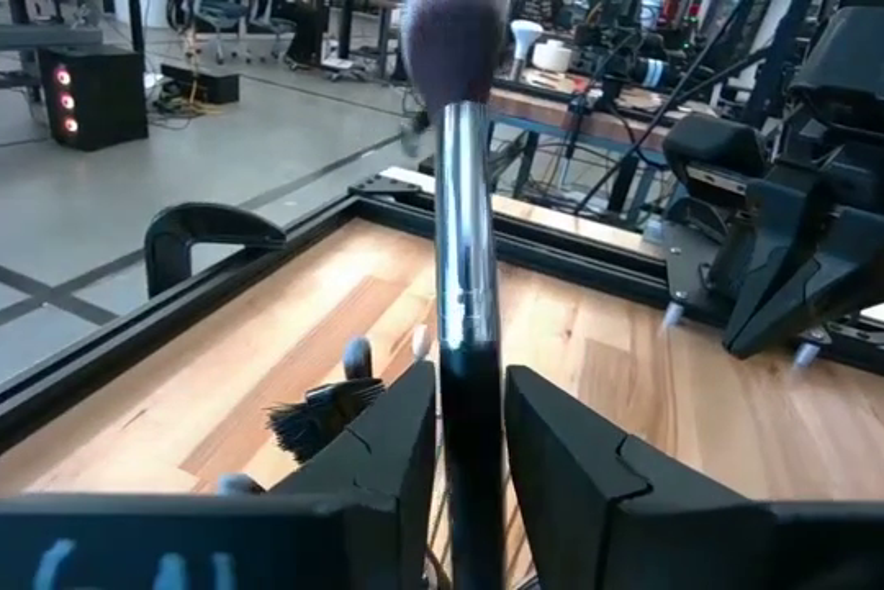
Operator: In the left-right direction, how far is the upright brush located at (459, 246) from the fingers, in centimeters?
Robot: left 0.5 centimeters
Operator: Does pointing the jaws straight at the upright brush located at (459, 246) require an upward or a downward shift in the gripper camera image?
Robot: up
